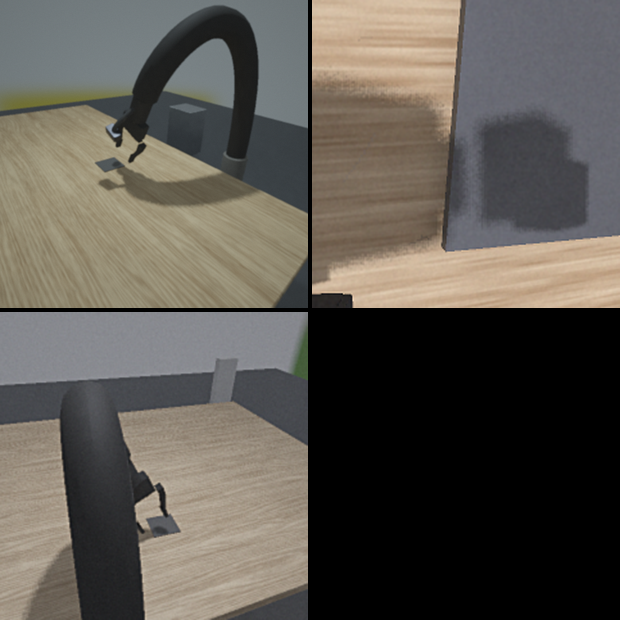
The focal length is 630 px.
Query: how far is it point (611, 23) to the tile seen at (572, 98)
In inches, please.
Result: Roughly 0.9 inches.
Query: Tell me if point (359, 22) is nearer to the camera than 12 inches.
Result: yep
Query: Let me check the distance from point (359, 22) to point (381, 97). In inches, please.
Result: Estimated: 0.7 inches.
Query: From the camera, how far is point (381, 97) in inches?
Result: 6.0 inches.
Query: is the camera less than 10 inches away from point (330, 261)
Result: yep
